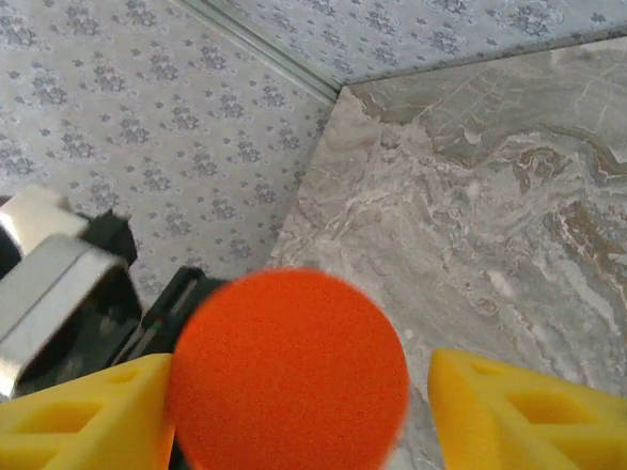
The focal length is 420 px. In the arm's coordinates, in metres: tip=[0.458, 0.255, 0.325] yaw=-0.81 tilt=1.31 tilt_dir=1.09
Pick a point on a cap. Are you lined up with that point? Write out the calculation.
Cap: at (290, 367)
Where the gripper would land if lowered vertically: (305, 372)
Offset right in the image ≈ 0.002 m
Offset up in the image ≈ -0.001 m
Image right, in the arm's axes = (cos(yaw), sin(yaw)) = (cos(-0.81), sin(-0.81)) = (0.689, -0.724)
Image up, in the arm's axes = (-sin(yaw), cos(yaw)) = (0.724, 0.689)
Move = offset right × image right + offset up × image up = 0.002 × (0.689, -0.724) + (-0.001) × (0.724, 0.689) = (0.001, -0.002) m
Goal = tip + move = (0.458, 0.255) + (0.001, -0.002) = (0.459, 0.253) m
Length of the move = √(0.001² + (-0.002)²) = 0.002 m
Lined up (within 0.02 m)? 0.002 < 0.02, so yes
